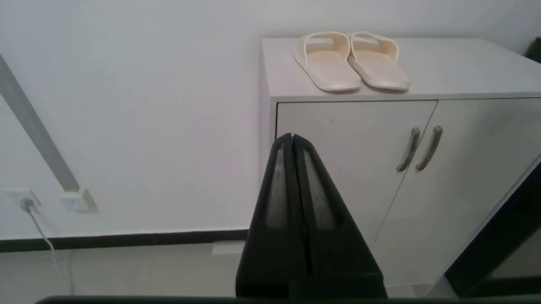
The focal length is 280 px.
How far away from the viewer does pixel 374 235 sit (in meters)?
0.707

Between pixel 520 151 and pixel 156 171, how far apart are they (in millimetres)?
942

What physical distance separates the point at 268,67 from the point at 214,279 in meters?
0.836

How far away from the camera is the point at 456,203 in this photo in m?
0.650

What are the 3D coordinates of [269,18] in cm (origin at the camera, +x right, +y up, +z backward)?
(0.3, 32.8, -65.0)

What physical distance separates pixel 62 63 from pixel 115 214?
21.29 inches

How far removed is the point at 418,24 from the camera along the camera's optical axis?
704mm

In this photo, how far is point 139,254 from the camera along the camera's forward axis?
41.95 inches

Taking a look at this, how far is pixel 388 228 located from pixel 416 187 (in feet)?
0.493

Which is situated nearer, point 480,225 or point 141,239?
point 480,225

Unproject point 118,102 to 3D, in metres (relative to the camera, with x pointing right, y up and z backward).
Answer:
(-0.398, 0.143, -0.731)

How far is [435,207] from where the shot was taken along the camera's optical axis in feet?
2.139

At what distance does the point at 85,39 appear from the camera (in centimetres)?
63.5

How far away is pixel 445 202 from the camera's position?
25.34 inches

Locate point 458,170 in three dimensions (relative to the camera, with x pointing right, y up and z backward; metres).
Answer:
(0.407, -0.030, -0.578)

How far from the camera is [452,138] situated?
52.4 centimetres

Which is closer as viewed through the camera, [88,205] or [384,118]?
[384,118]

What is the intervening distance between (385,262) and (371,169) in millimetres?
411

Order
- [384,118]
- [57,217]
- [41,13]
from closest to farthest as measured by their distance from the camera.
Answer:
[384,118], [41,13], [57,217]

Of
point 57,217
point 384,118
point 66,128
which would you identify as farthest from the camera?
point 57,217

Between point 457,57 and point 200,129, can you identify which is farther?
point 200,129

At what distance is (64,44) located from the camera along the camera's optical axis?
0.636 m

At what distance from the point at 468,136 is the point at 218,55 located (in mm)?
579
